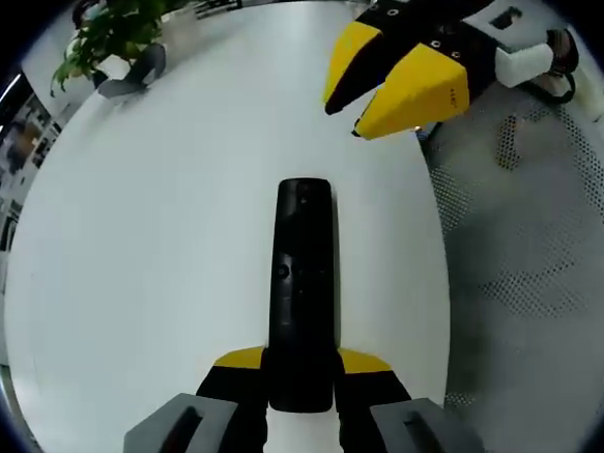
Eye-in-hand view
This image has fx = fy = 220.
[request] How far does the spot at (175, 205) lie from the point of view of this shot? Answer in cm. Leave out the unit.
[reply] 16.9
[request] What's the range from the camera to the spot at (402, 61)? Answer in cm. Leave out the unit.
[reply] 5.6
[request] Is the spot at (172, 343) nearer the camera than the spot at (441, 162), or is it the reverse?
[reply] spot at (172, 343)
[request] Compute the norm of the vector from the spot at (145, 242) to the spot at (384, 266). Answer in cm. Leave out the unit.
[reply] 19.5
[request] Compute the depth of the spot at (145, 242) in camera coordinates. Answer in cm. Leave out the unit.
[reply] 15.7
